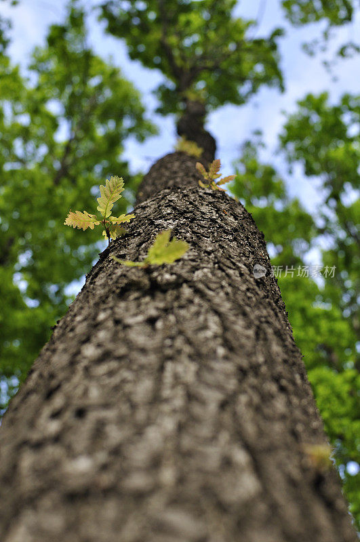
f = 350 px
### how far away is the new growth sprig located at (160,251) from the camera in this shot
Around 32.0 centimeters

